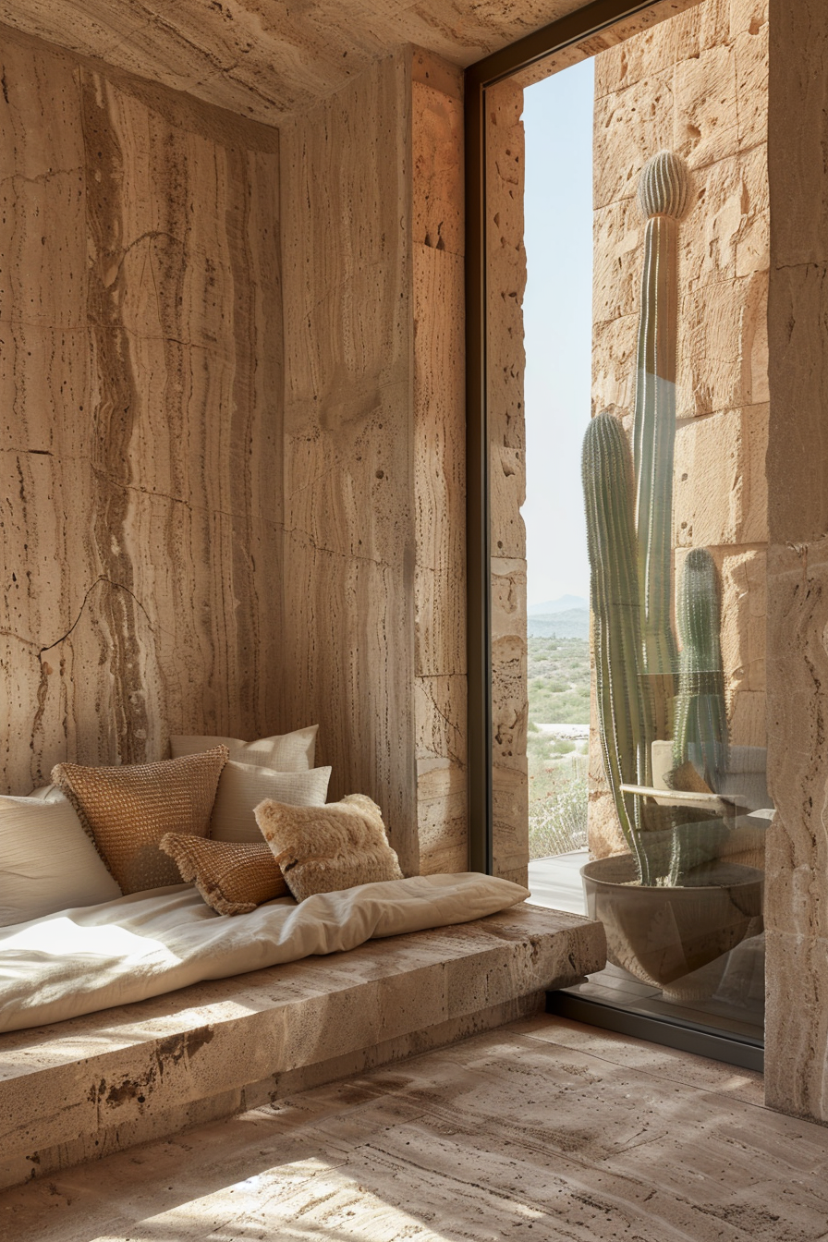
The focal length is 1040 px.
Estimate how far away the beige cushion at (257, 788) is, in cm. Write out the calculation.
Opposite edges: (214, 800), (326, 800)
Real span ≈ 33.3 cm
Span in the image = 326 − 214 = 112 px
Distance = focal length × real span ÷ span in the image = 1040 × 33.3 ÷ 112 = 309.2 cm
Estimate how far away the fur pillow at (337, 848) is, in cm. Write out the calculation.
Opposite edges: (271, 850), (384, 825)
Real span ≈ 31.3 cm
Span in the image = √((384 − 271)² + (850 − 825)²) = 116 px
Distance = focal length × real span ÷ span in the image = 1040 × 31.3 ÷ 116 = 280.6 cm
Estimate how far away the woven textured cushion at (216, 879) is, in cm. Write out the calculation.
Opposite edges: (160, 841), (288, 891)
Real span ≈ 35.8 cm
Span in the image = √((288 − 160)² + (891 − 841)²) = 137 px
Distance = focal length × real span ÷ span in the image = 1040 × 35.8 ÷ 137 = 271.8 cm
